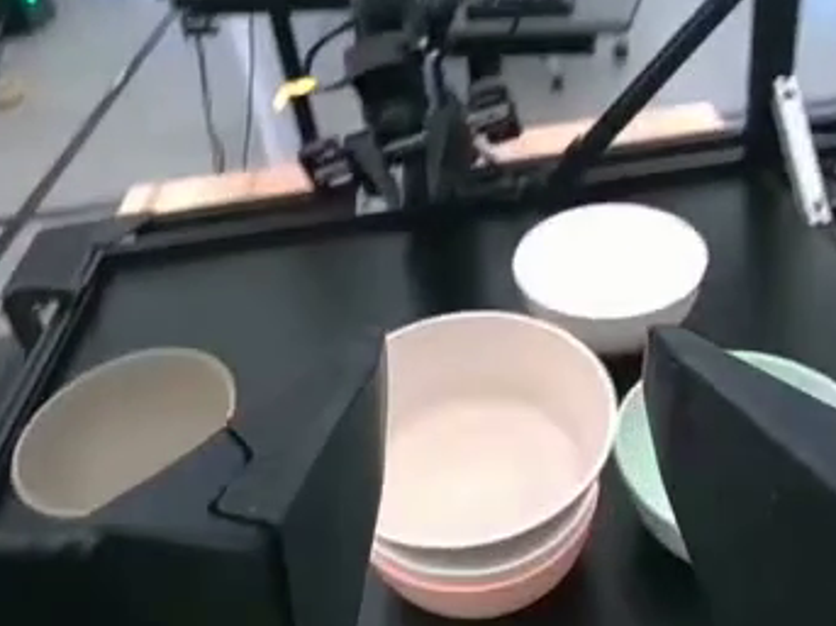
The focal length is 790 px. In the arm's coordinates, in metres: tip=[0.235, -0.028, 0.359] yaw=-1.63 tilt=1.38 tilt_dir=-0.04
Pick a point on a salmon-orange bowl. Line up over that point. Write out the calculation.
Salmon-orange bowl: at (498, 381)
Where the gripper would land: below the picture
Offset right in the picture: about -0.012 m
Offset up in the picture: about 0.307 m
Picture right, in the arm's axes = (cos(yaw), sin(yaw)) = (cos(-1.63), sin(-1.63)) = (-0.059, -0.998)
Picture up, in the arm's axes = (-sin(yaw), cos(yaw)) = (0.998, -0.059)
Move = offset right * picture right + offset up * picture up = -0.012 * (-0.059, -0.998) + 0.307 * (0.998, -0.059) = (0.307, -0.006) m
Target = tip + move = (0.235, -0.028) + (0.307, -0.006) = (0.542, -0.034) m
Distance to move = sqrt(0.307^2 + (-0.006)^2) = 0.307 m
Lined up already (within 0.02 m)? 0.307 >= 0.02, so no
